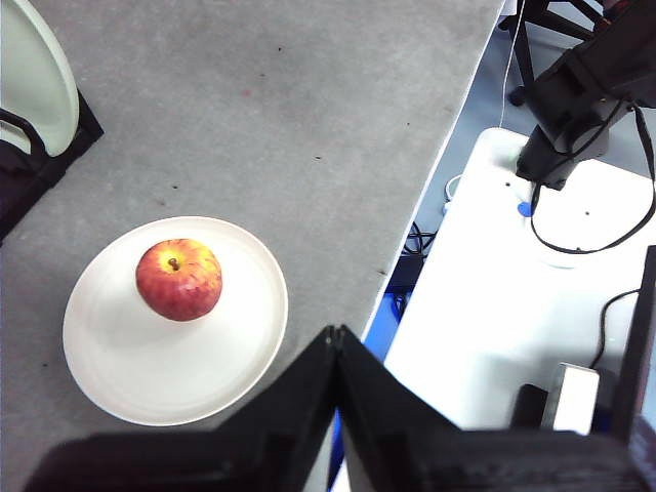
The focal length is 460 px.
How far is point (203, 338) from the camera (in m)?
0.439
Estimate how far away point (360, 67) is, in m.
0.614
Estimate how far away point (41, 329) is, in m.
0.440
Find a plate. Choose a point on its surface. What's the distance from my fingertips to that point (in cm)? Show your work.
Where the fingertips would meet: at (335, 340), depth: about 13.3 cm
Plate: at (151, 369), depth: about 42.5 cm
Ahead = object depth - fingertip depth = 42.5 - 13.3 = 29.2 cm
Right of the fingertips: about -16.7 cm
Down from the fingertips: about 8.5 cm
Straight-line distance = sqrt(ahead^2 + right^2 + down^2) = sqrt(29.2^2 + (-16.7)^2 + 8.5^2) = 34.7 cm
